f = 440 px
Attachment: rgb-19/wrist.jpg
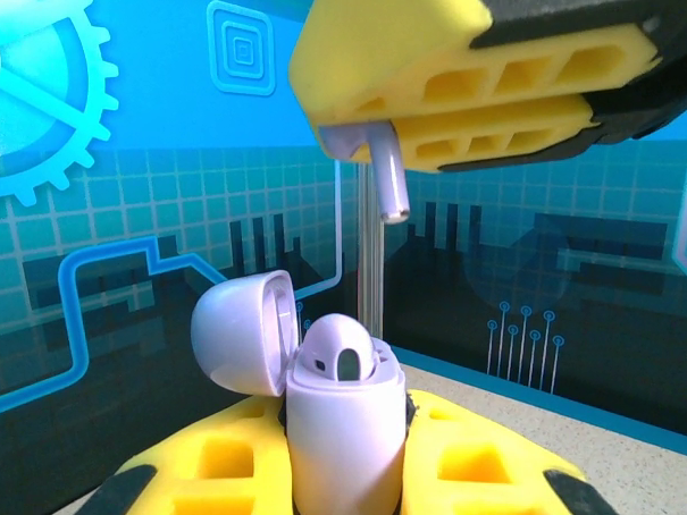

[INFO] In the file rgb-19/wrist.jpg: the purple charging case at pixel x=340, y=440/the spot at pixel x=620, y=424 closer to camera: The purple charging case at pixel x=340, y=440
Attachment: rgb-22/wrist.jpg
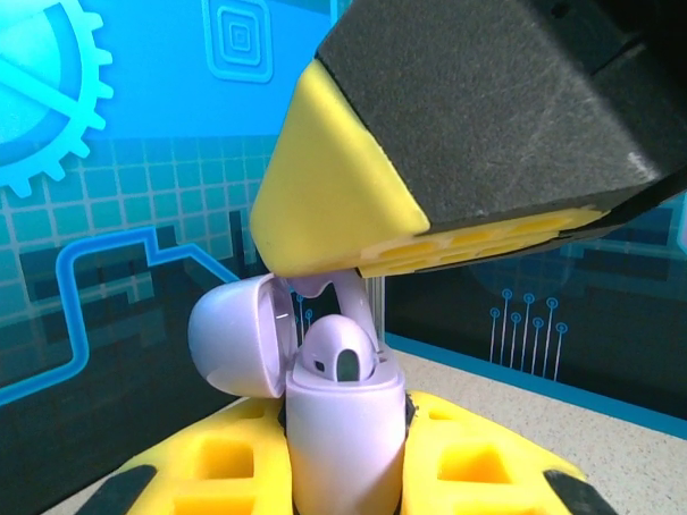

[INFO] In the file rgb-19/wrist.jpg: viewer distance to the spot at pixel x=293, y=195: 0.741 m
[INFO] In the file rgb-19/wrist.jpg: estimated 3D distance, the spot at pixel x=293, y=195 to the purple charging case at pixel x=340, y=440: 0.694 m
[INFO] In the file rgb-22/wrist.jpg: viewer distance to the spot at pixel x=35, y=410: 0.474 m
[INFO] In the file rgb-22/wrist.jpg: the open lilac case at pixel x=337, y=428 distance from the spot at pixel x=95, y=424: 0.577 m
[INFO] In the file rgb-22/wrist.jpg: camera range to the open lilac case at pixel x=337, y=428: 0.065 m
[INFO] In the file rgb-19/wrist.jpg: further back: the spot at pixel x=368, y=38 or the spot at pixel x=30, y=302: The spot at pixel x=30, y=302
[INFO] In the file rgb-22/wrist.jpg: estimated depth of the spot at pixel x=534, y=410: 0.651 m
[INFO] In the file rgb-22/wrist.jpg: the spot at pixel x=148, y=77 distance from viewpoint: 0.523 m
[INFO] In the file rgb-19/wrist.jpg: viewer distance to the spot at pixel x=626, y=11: 0.063 m
